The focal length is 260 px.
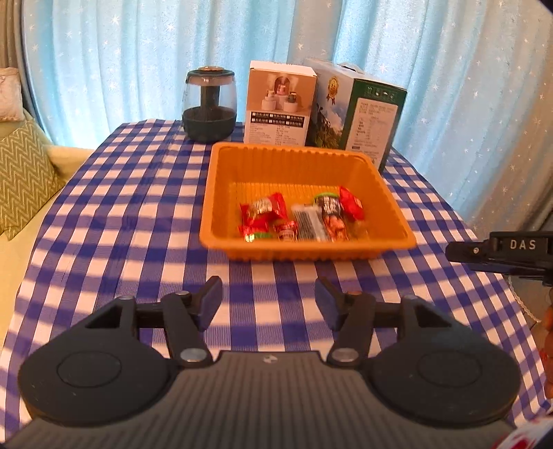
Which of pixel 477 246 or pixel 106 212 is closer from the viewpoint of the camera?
pixel 477 246

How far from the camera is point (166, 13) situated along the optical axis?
58.1 cm

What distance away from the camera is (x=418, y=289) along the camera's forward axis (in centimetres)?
32.0

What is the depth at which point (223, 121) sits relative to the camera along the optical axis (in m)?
0.530

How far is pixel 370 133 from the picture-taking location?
1.499 ft

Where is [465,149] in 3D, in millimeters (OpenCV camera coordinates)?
(712, -251, 710)

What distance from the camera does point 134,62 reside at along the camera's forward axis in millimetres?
706

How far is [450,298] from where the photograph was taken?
1.006 ft

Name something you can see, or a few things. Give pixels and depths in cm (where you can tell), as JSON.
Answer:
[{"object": "green carton", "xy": [359, 114], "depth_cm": 42.7}, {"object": "dark lid", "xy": [211, 73], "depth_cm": 47.5}, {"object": "white carton", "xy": [278, 104], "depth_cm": 48.3}, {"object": "snacks", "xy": [304, 216], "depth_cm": 37.1}, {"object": "orange tray", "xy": [221, 193]}]

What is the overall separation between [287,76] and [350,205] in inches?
10.92

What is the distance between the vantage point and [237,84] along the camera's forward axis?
0.746 metres

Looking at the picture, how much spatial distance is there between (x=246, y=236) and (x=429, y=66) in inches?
31.61

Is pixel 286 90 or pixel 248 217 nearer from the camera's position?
pixel 248 217

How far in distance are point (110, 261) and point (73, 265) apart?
0.061m

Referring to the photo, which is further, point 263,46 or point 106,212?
point 263,46

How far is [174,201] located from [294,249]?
22.3 cm

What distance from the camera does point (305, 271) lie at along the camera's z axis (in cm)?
32.7

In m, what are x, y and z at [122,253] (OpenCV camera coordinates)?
(-0.198, 0.047, 0.307)
